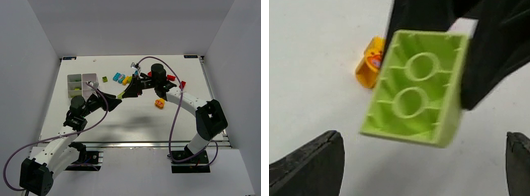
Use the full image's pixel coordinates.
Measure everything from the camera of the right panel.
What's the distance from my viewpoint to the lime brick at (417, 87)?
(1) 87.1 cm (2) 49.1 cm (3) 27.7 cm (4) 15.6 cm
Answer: 4
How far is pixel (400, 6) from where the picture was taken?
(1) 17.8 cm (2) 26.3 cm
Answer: 1
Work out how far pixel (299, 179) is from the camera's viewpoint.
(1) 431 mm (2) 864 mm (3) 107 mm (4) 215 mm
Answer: 3
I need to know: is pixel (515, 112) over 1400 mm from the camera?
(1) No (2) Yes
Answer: 1
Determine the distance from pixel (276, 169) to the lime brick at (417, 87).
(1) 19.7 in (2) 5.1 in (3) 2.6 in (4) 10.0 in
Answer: 3
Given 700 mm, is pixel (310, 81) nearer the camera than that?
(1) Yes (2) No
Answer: 1
